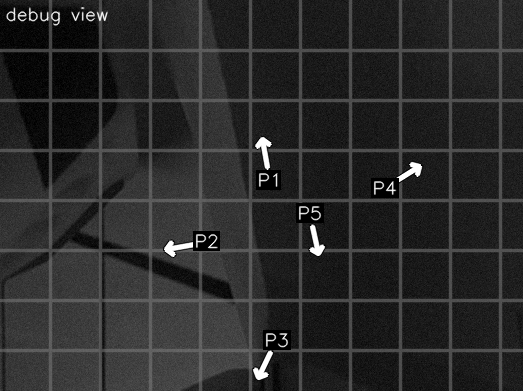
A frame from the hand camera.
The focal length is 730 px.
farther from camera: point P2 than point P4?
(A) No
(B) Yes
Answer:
B
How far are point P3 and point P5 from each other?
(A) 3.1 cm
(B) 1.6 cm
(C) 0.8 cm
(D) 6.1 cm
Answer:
A
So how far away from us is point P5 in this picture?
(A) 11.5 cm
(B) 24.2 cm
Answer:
A
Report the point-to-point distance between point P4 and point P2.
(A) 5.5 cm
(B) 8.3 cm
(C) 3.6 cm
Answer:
B
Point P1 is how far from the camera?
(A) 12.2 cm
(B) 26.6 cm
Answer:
A
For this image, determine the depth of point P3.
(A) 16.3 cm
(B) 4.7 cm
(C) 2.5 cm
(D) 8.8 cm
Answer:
D
